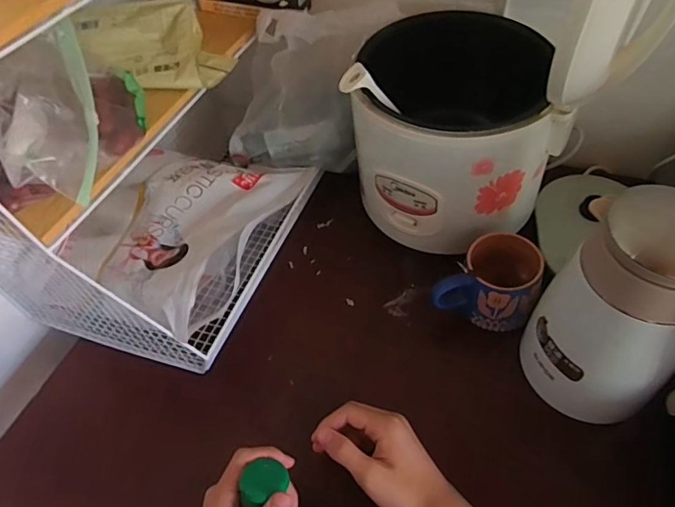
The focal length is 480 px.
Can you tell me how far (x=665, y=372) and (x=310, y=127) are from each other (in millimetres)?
522

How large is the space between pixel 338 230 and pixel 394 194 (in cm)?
15.0

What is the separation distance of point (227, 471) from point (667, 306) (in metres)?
0.394

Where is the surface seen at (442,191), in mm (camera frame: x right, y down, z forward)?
(122, -72, 553)

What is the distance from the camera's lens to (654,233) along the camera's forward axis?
0.357 meters

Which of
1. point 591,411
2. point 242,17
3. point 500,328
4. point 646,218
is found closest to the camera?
point 646,218

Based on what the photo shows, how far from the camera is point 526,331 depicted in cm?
55.0

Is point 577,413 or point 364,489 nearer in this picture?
point 364,489

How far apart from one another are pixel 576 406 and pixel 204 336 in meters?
0.398

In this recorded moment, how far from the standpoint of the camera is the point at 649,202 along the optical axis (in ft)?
1.207

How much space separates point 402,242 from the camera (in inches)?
24.98

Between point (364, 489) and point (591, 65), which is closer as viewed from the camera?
point (591, 65)

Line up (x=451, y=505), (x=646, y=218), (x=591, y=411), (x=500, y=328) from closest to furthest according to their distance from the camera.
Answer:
(x=646, y=218)
(x=451, y=505)
(x=591, y=411)
(x=500, y=328)

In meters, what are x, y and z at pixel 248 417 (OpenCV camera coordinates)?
(-0.101, 0.188, 0.562)

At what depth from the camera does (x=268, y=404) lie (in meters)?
0.566

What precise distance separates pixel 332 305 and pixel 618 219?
1.179 ft

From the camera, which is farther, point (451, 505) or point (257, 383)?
point (257, 383)

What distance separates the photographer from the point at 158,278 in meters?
0.529

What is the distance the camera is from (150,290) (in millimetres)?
527

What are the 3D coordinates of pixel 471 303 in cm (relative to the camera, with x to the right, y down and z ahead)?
(16.0, 6.0, 56.7)

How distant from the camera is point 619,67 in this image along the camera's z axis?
1.426 feet

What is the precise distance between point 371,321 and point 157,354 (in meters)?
0.261

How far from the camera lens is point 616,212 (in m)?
0.397
